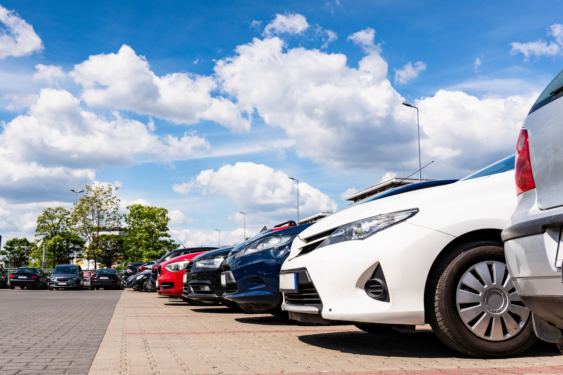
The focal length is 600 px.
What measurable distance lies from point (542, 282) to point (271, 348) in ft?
11.8

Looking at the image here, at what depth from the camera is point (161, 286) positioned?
15156mm

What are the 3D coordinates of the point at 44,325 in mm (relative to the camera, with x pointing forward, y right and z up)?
(8538, -3474, -2030)

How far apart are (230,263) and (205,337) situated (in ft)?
5.17

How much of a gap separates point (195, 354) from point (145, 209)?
6247 centimetres

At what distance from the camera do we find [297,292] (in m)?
5.80

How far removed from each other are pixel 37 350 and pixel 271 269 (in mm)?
3130

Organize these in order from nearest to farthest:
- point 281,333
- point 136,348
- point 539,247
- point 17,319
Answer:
point 539,247, point 136,348, point 281,333, point 17,319

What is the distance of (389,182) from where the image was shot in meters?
49.4

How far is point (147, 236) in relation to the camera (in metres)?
65.4

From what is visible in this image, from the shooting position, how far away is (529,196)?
313 cm

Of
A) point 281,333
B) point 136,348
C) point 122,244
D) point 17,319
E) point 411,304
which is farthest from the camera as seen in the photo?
point 122,244

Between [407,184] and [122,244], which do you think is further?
[122,244]

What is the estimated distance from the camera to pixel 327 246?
548cm

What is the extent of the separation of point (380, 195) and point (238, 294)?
234 cm

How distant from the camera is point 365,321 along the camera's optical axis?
17.0ft

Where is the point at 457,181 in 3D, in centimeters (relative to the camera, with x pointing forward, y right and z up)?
(583, 166, 6)

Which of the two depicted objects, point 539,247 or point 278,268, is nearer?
point 539,247

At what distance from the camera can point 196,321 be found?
9.58m

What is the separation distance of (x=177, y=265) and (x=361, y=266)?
34.8ft

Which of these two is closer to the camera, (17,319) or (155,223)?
(17,319)

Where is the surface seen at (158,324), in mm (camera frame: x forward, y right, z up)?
(9065, -1899, -2112)

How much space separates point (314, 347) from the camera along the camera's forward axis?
20.0 feet
